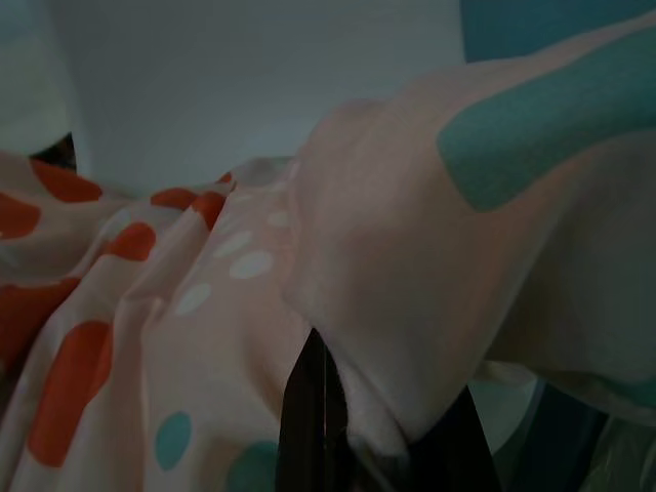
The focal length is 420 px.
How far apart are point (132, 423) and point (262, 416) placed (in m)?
0.045

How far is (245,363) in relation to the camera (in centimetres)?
9.8

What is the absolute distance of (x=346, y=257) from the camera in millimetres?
65

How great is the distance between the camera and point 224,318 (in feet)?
0.367

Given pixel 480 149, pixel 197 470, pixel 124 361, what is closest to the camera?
pixel 480 149

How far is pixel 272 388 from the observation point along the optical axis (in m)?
0.092

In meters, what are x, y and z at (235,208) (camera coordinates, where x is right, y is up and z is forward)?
(-0.037, 0.013, 0.165)

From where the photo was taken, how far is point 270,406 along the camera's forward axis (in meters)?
0.089

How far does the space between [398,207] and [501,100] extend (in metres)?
0.023

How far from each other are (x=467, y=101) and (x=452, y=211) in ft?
0.060

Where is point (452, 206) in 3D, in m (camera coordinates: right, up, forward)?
(0.019, 0.005, 0.063)

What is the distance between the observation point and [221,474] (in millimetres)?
85

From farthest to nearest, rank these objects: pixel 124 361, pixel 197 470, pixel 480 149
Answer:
pixel 124 361 → pixel 197 470 → pixel 480 149

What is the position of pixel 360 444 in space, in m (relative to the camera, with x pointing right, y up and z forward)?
(0.005, -0.031, 0.063)

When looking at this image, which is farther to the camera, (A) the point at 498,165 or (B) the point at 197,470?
(B) the point at 197,470

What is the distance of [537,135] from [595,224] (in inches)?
0.75

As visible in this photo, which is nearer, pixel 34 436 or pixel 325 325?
pixel 325 325

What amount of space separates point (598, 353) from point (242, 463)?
0.242 feet

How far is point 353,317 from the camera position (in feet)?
0.209

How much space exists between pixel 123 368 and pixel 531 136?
11.9 centimetres

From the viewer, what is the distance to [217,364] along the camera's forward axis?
0.101 meters

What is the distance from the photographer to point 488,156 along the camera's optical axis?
0.204 feet
